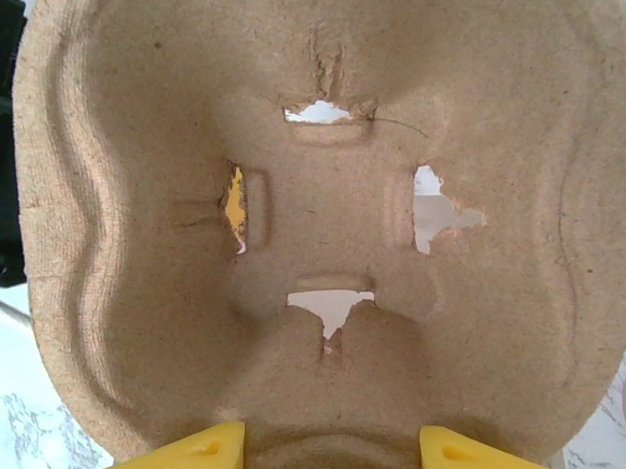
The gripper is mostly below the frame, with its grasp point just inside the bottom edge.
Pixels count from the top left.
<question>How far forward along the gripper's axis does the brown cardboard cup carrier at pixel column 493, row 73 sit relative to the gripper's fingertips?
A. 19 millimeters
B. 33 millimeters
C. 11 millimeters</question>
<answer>B</answer>
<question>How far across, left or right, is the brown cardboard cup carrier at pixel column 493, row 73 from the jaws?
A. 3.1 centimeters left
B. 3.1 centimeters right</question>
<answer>B</answer>
